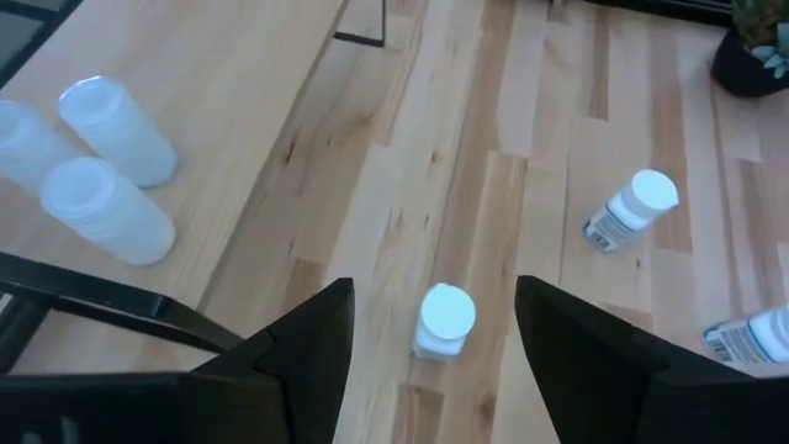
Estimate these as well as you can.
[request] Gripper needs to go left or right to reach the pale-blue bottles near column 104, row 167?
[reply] Left
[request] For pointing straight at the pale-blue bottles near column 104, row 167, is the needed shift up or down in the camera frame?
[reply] Up
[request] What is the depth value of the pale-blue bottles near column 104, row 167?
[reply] About 18.3cm
